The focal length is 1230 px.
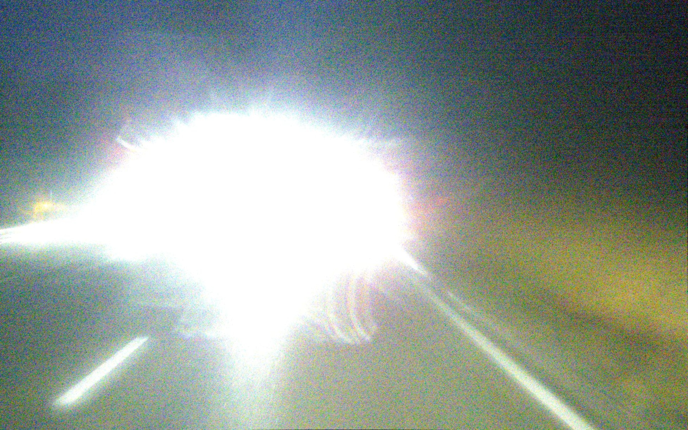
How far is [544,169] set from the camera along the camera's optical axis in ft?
122

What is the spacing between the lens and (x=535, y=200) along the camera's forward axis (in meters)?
31.5

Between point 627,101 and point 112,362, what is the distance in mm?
19539

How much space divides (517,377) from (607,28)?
21238 mm

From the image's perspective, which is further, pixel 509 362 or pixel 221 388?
pixel 509 362

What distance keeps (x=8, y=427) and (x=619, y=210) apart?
1498cm

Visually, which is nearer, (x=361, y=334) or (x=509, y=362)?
(x=509, y=362)

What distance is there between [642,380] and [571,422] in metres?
0.82

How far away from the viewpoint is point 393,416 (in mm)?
8302

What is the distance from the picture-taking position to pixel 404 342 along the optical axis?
12.2m

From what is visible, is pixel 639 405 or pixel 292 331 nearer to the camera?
pixel 639 405

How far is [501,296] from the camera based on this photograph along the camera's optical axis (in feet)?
52.5

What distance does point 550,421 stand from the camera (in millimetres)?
8451

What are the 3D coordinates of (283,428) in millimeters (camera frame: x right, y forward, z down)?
(-367, 7714, 1359)

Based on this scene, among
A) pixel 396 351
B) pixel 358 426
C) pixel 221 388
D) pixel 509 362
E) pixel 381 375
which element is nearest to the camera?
pixel 358 426

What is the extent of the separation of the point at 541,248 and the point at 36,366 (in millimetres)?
13185

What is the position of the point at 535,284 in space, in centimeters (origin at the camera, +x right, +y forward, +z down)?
(265, 1673, 100)

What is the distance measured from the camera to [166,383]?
31.6 ft

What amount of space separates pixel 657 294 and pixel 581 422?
575 centimetres

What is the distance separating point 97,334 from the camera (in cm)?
1281

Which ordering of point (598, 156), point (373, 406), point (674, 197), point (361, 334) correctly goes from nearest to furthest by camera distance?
point (373, 406) → point (361, 334) → point (674, 197) → point (598, 156)

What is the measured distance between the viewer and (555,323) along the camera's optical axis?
488 inches

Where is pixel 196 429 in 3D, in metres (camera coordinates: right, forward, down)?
(-0.95, 8.02, 1.42)
